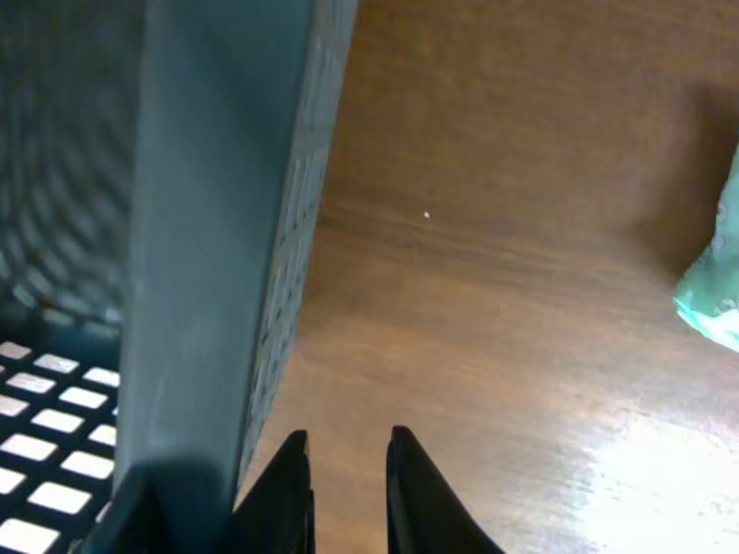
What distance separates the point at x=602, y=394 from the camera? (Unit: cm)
34.0 cm
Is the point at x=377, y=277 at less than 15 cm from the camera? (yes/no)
no
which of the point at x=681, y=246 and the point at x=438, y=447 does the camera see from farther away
the point at x=438, y=447
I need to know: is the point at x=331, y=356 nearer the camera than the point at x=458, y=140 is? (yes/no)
no
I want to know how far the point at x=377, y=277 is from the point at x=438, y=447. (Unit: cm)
13.5 cm
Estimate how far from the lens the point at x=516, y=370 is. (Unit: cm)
34.2 cm
